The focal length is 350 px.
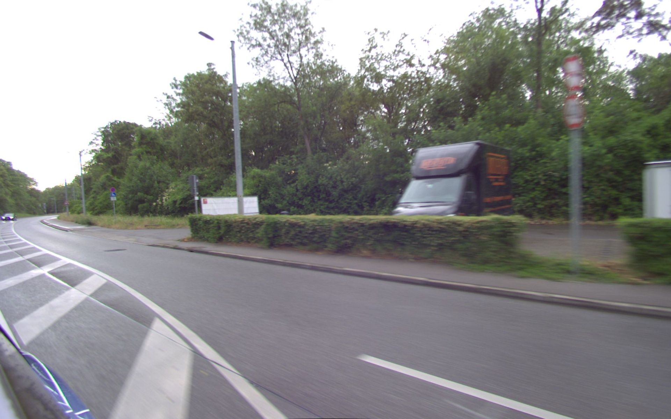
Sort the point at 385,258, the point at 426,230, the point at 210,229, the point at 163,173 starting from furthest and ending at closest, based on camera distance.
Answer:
the point at 163,173 → the point at 210,229 → the point at 385,258 → the point at 426,230

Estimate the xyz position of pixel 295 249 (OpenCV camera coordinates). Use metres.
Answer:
(-1.11, 1.28, 11.15)

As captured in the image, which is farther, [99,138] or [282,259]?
[99,138]

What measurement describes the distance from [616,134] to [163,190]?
3784 cm

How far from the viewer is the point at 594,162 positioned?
15764mm

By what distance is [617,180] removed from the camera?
15749 millimetres

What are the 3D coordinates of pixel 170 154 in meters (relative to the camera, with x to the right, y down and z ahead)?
(-25.05, -8.18, 54.78)

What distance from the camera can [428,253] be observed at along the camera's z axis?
8.13m

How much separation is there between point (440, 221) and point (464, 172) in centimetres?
276

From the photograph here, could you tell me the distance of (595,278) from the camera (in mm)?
5816

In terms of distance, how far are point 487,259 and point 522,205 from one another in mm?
12836

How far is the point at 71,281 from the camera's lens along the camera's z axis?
778 centimetres

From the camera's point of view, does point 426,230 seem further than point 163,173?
No

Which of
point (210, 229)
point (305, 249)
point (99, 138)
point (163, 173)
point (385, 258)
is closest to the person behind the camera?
point (385, 258)

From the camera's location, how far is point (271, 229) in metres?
11.6

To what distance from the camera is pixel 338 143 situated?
32210 mm

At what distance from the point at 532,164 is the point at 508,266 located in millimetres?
12849

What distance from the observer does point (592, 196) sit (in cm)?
1604

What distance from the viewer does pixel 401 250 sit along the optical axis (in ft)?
28.3

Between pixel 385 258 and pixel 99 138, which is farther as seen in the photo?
pixel 99 138

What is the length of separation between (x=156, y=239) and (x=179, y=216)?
16.9 meters

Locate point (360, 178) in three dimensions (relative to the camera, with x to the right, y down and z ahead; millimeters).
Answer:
(2244, -2146, 25807)

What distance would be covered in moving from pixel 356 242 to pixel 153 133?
42.7 m
